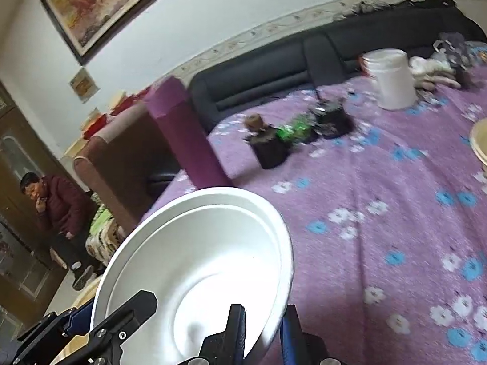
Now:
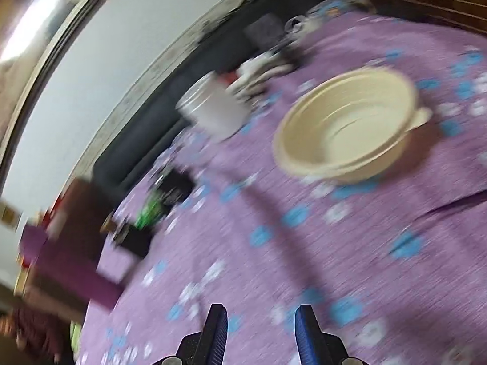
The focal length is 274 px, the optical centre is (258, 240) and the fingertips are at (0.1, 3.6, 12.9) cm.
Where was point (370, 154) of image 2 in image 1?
out of view
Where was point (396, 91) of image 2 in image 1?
out of view
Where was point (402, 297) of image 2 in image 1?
out of view
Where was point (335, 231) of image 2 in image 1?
out of view
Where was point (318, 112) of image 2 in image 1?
out of view
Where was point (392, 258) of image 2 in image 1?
out of view
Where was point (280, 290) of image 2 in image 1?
[457, 244]
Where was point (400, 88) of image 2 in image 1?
out of view
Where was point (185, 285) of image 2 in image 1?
[336, 208]
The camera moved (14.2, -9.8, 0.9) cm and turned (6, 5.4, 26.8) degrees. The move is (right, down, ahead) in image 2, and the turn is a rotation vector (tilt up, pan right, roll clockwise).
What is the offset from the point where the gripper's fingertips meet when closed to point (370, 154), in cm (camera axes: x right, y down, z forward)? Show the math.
In image 1: out of view, so can't triangulate
Estimated depth ≈ 18.2 cm
Right of the camera ≈ 8.3 cm
Down from the camera ≈ -6.4 cm
From the fingertips = (right, down, depth) - fingertips = (8.3, -6.4, 18.2) - (0.1, 3.6, 12.9) = (8.2, -10.0, 5.3) cm
Between the fingers? no
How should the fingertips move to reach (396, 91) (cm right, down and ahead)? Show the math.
In image 1: out of view, so can't triangulate
Estimated depth ≈ 21.1 cm
Right of the camera ≈ 13.3 cm
Down from the camera ≈ -14.4 cm
From the fingertips = (right, down, depth) - fingertips = (13.3, -14.4, 21.1) - (0.1, 3.6, 12.9) = (13.2, -18.0, 8.2) cm
Between the fingers? no
